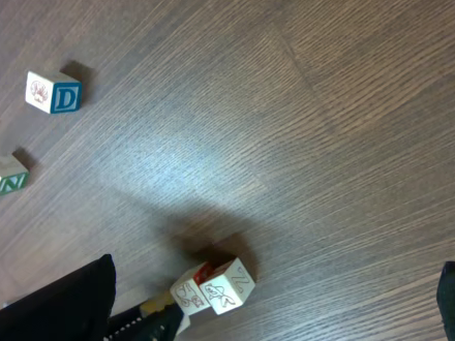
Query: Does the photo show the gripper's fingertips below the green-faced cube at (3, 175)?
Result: Yes.
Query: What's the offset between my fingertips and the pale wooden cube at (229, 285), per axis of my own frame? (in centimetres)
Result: To touch the pale wooden cube at (229, 285), the robot must shift its gripper 4cm to the left, 14cm down and 13cm forward.
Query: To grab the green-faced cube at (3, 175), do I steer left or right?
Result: The side of the gripper that the green-faced cube at (3, 175) is on is the left.
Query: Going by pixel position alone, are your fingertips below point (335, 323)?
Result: No.
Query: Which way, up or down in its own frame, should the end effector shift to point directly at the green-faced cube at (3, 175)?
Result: In the gripper frame, the vertical direction toward the green-faced cube at (3, 175) is down.
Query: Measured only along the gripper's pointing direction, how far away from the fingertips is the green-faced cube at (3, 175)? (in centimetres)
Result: Measured along the approach axis, the fingertips are short of the green-faced cube at (3, 175) by 23cm.
